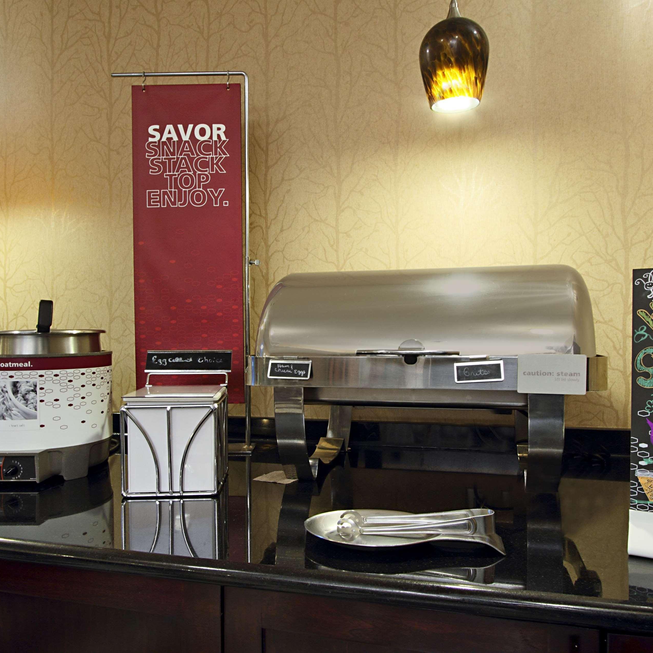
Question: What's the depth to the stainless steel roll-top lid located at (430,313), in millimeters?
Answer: approximately 1130 mm

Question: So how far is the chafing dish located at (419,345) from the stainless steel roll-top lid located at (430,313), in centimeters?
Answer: approximately 6.2 cm

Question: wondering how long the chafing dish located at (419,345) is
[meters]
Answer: approximately 0.568 m

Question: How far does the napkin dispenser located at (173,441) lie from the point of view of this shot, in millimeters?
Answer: approximately 1081 mm

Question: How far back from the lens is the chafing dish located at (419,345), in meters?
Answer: approximately 1.109 m

